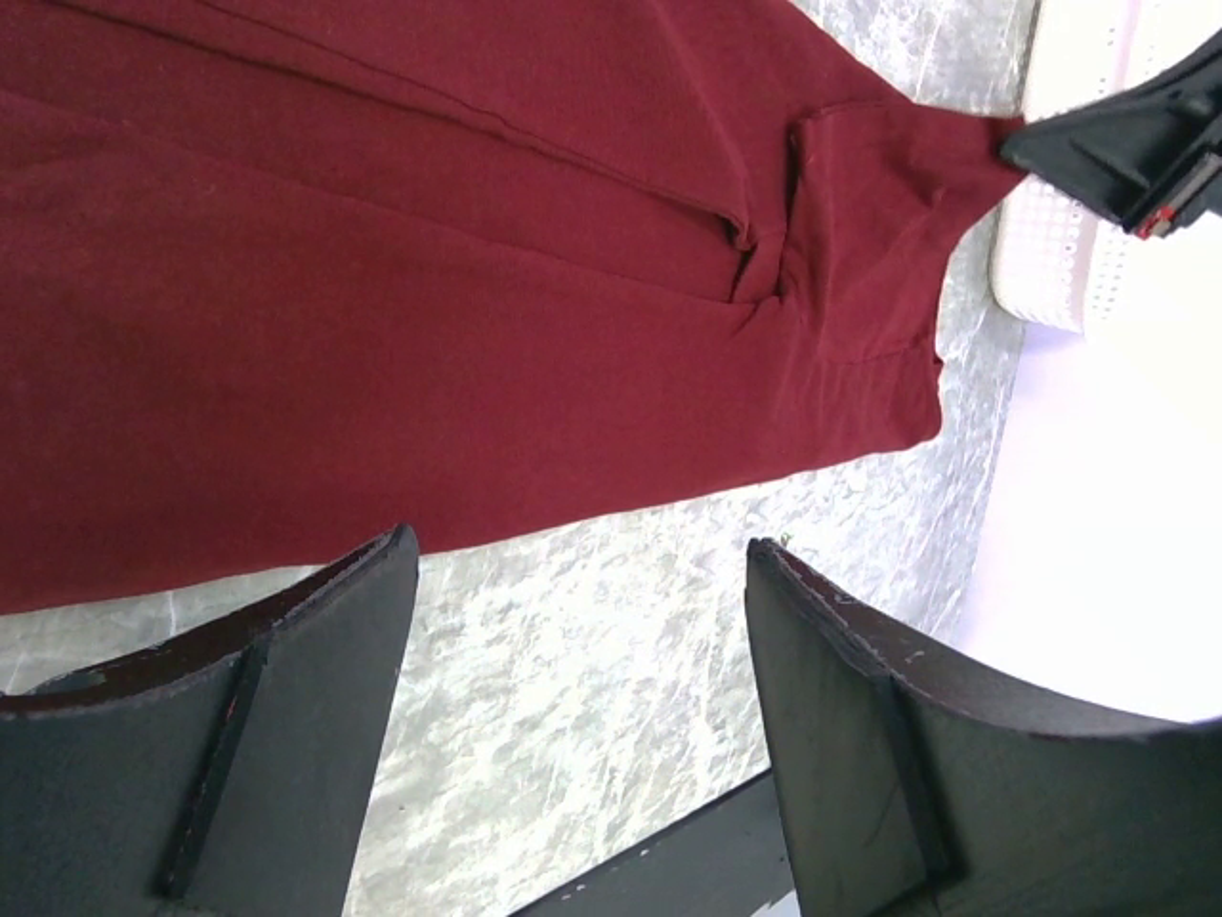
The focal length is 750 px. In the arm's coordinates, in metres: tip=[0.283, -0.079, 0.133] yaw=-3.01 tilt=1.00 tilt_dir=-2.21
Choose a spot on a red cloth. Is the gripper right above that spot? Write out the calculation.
Red cloth: pixel (482, 272)
Going straight down, the gripper lands at: (305, 458)
Gap right in the picture ~ 0.067 m
Gap up in the picture ~ 0.056 m
Picture right, in the arm's axes = (cos(yaw), sin(yaw)) = (cos(-3.01), sin(-3.01)) = (-0.991, -0.131)
Picture up, in the arm's axes = (-sin(yaw), cos(yaw)) = (0.131, -0.991)
Move = gap right * picture right + gap up * picture up = 0.067 * (-0.991, -0.131) + 0.056 * (0.131, -0.991) = (-0.059, -0.064) m
Goal = tip + move = (0.283, -0.079) + (-0.059, -0.064) = (0.224, -0.143) m
Length of the move = sqrt((-0.059)**2 + (-0.064)**2) = 0.087 m
Lined up (within 0.02 m)? 0.087 >= 0.02, so no
